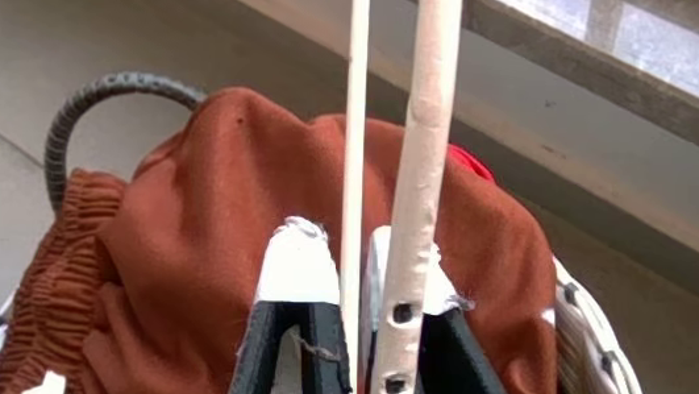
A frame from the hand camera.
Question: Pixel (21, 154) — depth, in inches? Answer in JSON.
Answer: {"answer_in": 36}

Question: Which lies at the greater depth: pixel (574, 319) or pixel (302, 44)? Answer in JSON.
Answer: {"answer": "pixel (302, 44)"}

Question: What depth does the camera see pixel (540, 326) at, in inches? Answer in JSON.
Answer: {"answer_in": 13}

